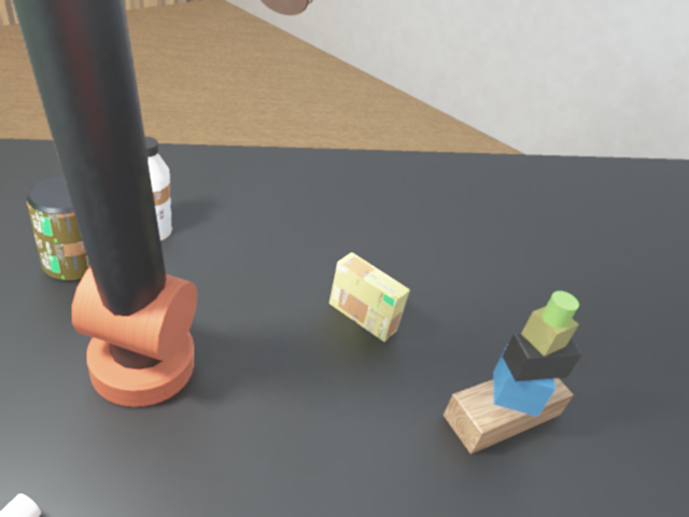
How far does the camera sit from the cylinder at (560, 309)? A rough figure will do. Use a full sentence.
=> From the viewpoint of this photo, the cylinder at (560, 309) is 54 cm away.
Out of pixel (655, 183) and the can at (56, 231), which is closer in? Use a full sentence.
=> Between the can at (56, 231) and pixel (655, 183), the nearer to the camera turns out to be the can at (56, 231).
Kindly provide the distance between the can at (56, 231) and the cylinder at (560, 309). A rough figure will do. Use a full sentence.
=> The straight-line distance between the can at (56, 231) and the cylinder at (560, 309) is 55 cm.
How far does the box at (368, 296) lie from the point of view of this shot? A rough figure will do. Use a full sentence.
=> The camera sees the box at (368, 296) at a depth of 70 cm.
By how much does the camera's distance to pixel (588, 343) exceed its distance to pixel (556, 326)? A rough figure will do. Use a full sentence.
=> From the viewpoint, pixel (588, 343) is farther than pixel (556, 326) by approximately 23 cm.
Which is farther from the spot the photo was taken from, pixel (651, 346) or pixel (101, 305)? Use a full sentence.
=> Of pixel (651, 346) and pixel (101, 305), the more remote from the camera is pixel (651, 346).
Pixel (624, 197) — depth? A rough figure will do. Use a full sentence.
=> Pixel (624, 197) appears at a camera distance of 110 cm.
